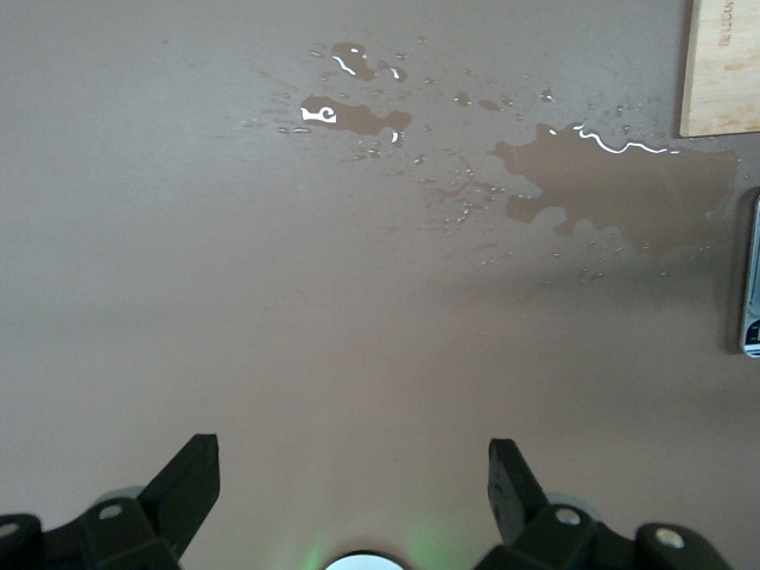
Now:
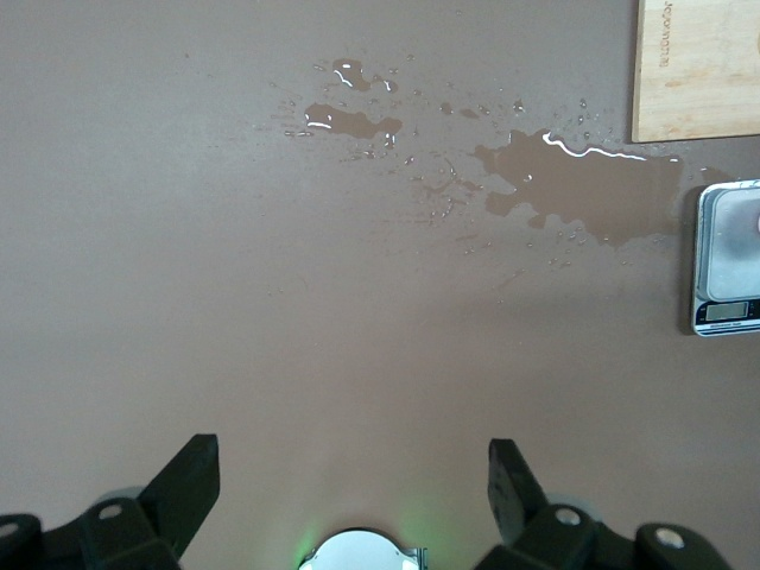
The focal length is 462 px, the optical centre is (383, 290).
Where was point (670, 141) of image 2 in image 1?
[726, 135]
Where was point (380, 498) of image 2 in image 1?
[388, 521]
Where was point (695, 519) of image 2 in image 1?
[733, 550]
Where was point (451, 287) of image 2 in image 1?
[467, 301]
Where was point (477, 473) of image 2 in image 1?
hidden
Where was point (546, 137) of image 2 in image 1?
[579, 130]
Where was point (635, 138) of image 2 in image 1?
[685, 131]
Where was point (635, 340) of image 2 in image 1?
[674, 359]
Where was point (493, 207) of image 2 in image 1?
[515, 212]
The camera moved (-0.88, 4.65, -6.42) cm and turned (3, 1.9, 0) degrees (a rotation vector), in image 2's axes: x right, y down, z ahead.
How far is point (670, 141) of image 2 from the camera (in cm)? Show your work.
In image 1: (726, 135)
Lens distortion: small
Without the rotation = (726, 135) rotated by (-3, -1.9, 0) degrees = (698, 165)
Parallax in x = 698 - 670 = 28 px
Pixels from centre = 698 - 383 = 315 px
Depth = (focal length × move right - pixels from centre × move ahead) / parallax = (462 × (-0.88) - 315 × (-6.42)) / 28 = (-406.56 - (-2022.3)) / 28 = 1615.74 / 28 = 57.7 cm
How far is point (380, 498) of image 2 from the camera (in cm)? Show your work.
In image 1: (388, 521)
Lens distortion: small
Without the rotation = (388, 521) rotated by (-3, -1.9, 0) degrees = (373, 552)
Parallax in y = 552 - 498 = 54 px
Pixels from centre = 552 - 290 = 262 px
Depth = (focal length × move down - pixels from centre × move ahead) / parallax = (462 × 4.65 - 262 × (-6.42)) / 54 = (2148.3 - (-1682.04)) / 54 = 3830.34 / 54 = 70.9 cm
